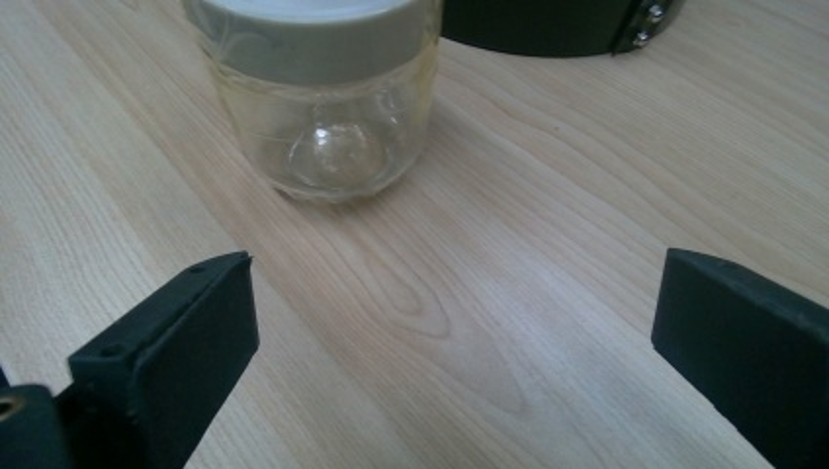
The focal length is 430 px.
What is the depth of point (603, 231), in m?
0.187
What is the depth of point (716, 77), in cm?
25.3
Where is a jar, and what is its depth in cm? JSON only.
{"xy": [323, 63], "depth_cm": 11.5}
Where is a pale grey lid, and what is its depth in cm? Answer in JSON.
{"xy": [292, 42], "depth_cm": 11.0}
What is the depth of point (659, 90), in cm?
24.3
